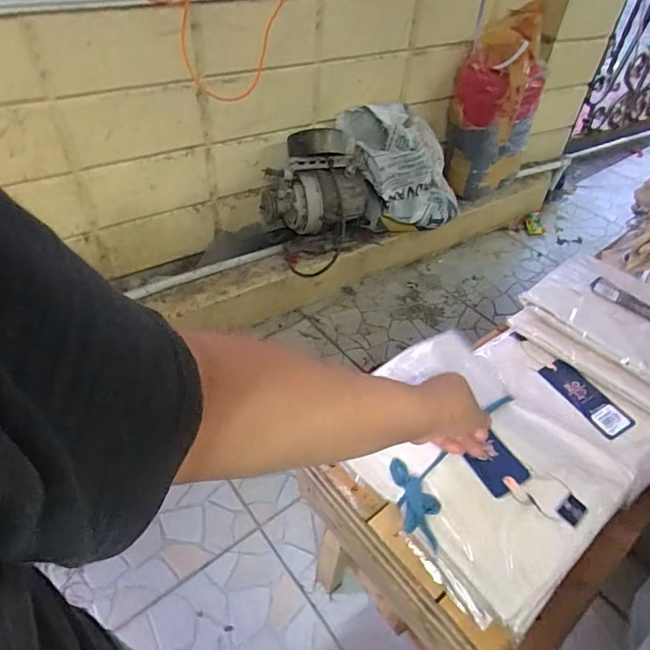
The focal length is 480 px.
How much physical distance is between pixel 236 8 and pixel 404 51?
0.518 meters

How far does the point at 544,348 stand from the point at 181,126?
902 millimetres

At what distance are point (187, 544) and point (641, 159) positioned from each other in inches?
97.12

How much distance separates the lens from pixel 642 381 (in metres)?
0.577

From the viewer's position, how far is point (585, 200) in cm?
200.2

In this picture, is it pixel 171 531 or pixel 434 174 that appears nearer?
pixel 171 531

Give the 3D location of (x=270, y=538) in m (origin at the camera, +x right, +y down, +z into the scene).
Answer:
(-0.107, 0.416, 0.939)

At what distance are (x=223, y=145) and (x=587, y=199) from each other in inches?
62.83

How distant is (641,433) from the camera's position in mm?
565

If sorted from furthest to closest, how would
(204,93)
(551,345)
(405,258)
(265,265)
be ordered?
1. (405,258)
2. (265,265)
3. (204,93)
4. (551,345)

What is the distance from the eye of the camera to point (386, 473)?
0.484 m

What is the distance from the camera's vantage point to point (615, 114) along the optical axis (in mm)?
2176

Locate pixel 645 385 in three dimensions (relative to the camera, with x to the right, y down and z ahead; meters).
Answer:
(0.389, 0.073, 0.574)

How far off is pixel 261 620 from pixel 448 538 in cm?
56.5

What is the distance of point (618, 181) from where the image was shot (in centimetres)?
209.1

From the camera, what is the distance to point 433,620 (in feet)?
1.486

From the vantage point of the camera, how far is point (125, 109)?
3.379 feet

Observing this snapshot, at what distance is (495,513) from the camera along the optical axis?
440 millimetres

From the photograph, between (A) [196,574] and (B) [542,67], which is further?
(B) [542,67]

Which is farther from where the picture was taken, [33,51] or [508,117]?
[508,117]

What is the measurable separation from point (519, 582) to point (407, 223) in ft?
3.687

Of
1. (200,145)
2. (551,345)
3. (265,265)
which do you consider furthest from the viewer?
(265,265)

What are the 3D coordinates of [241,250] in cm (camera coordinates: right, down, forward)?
(-24.2, -21.4, 138.1)
